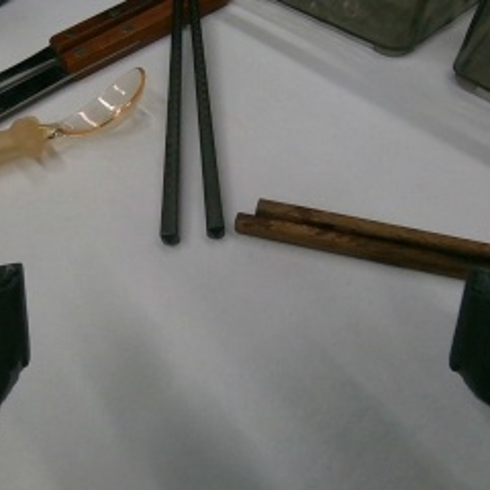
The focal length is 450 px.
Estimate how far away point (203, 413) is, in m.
0.119
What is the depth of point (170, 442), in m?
0.116
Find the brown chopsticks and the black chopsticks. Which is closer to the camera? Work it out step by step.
Brown chopsticks: pixel (423, 246), depth ≈ 13.8 cm
Black chopsticks: pixel (205, 123), depth ≈ 18.0 cm
Comparison: 13.8 < 18.0
Closer to the camera: brown chopsticks
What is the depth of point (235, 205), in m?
0.159
